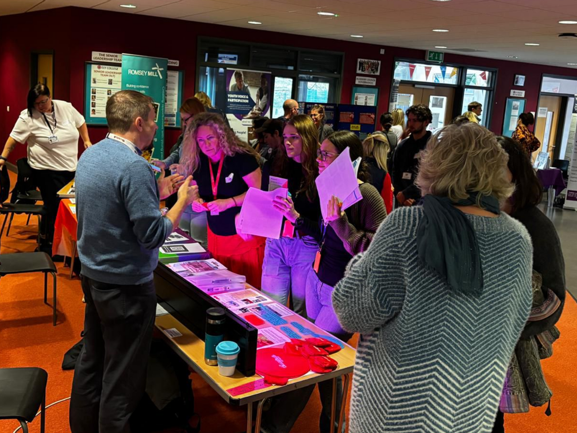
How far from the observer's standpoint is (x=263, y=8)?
6.91 meters

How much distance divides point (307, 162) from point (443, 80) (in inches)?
412

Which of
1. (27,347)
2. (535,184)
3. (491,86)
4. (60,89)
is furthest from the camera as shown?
(491,86)

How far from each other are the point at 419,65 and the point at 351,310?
11471 mm

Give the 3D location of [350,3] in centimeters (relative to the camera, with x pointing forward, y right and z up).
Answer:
(616, 69, 237)

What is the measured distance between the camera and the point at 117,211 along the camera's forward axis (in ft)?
6.87

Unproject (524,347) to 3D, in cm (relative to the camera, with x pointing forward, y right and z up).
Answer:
(190, 80, -44)

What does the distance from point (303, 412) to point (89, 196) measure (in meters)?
1.68

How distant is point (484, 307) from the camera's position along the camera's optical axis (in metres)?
1.38

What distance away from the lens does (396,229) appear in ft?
4.41

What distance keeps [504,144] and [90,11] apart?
766 cm

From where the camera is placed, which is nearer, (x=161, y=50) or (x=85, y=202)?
(x=85, y=202)

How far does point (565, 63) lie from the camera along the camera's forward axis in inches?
523

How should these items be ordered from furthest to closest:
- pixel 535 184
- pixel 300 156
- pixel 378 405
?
pixel 300 156 → pixel 535 184 → pixel 378 405

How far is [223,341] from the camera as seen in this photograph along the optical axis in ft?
6.85

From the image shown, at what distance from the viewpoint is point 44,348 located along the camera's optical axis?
357cm

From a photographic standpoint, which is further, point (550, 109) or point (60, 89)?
point (550, 109)

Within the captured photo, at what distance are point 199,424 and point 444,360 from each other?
1.74 m

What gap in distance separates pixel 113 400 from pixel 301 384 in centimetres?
82

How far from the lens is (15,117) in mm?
10122

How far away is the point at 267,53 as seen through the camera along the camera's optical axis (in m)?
10.0

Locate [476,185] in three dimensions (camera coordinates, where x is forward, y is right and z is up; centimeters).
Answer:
(139, 47, 8)

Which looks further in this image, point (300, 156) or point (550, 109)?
point (550, 109)
